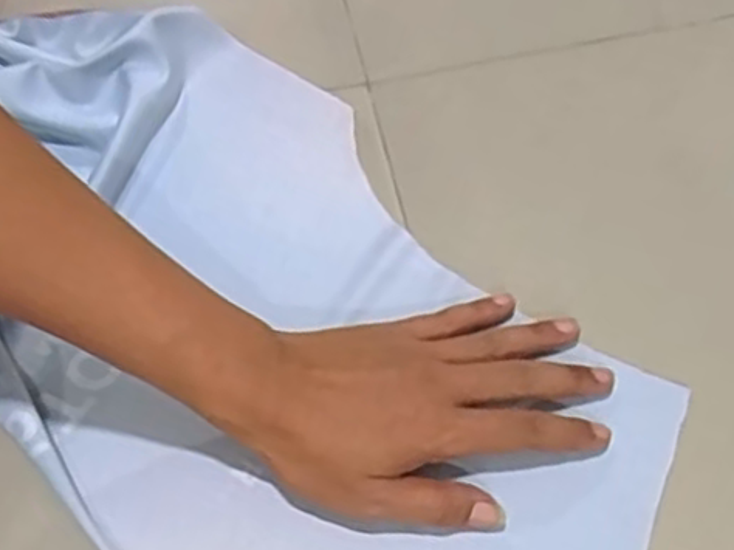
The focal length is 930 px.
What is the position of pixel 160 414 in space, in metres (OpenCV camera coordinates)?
(-0.111, 0.075, 0.498)

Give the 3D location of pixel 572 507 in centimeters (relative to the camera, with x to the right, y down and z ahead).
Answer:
(10.6, 12.0, 47.8)

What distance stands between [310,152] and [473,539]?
25.1 centimetres

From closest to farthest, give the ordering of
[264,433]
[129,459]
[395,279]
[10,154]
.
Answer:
[10,154] < [264,433] < [129,459] < [395,279]

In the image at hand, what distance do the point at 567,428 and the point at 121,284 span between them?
0.234 m

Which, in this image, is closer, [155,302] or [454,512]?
[155,302]

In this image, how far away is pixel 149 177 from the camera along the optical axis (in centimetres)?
56.5

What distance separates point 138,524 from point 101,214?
0.542ft

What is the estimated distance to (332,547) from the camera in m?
0.467

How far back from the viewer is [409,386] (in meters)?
0.464

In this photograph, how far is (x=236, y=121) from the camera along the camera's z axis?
0.584m

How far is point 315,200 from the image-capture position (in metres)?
0.560

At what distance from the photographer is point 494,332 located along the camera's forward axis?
498 millimetres

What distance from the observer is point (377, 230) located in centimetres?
54.9

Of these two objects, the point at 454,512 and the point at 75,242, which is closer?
the point at 75,242

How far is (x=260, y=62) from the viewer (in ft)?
1.964

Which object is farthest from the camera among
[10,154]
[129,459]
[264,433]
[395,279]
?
[395,279]

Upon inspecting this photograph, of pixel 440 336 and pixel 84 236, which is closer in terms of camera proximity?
pixel 84 236

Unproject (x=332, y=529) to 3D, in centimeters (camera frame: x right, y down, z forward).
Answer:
(-1.8, 13.0, 47.3)

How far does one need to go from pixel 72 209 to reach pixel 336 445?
0.164m

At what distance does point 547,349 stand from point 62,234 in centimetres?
26.0

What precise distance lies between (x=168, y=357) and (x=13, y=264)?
7.8 cm

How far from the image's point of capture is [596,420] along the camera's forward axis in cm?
48.9
